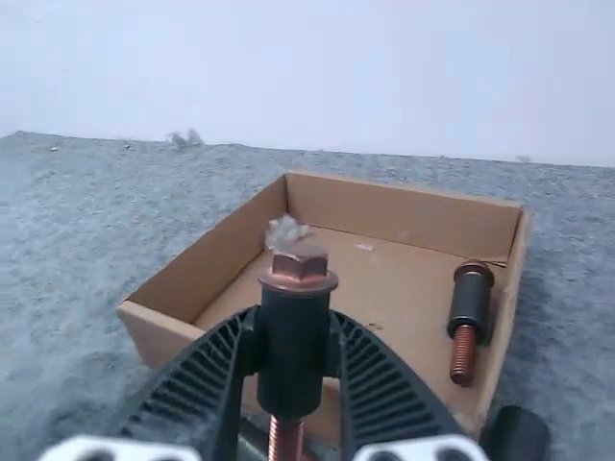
Length of the straight line joining the spot at pixel (335, 195) and the cardboard box at (181, 281)?
[A] 7.6 cm [B] 11.8 cm [C] 3.1 cm [D] 4.8 cm
Answer: [B] 11.8 cm
Length of the straight line joining the black sleeve at (293, 361) and the copper bolt at (299, 268)?
[A] 3.7 cm [B] 2.4 cm
Answer: [B] 2.4 cm
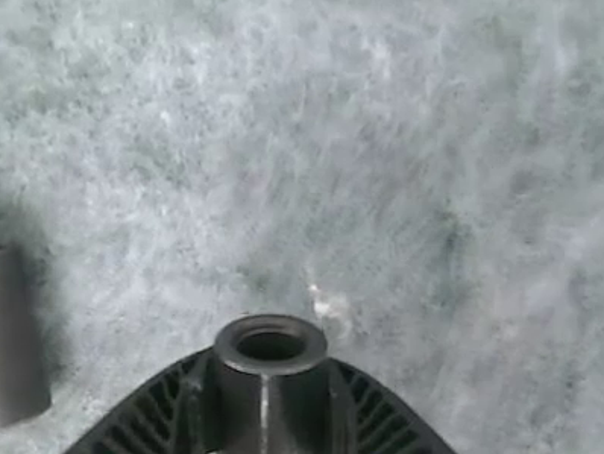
Length of the straight line joining the spot at pixel (408, 41) and the spot at pixel (196, 125)?
[A] 8.7 cm [B] 17.8 cm [C] 4.3 cm [D] 2.1 cm
Answer: [C] 4.3 cm
Length of the straight line joining the spot at pixel (448, 67) and the spot at pixel (110, 251)?
[A] 7.5 cm [B] 4.3 cm
Answer: [A] 7.5 cm
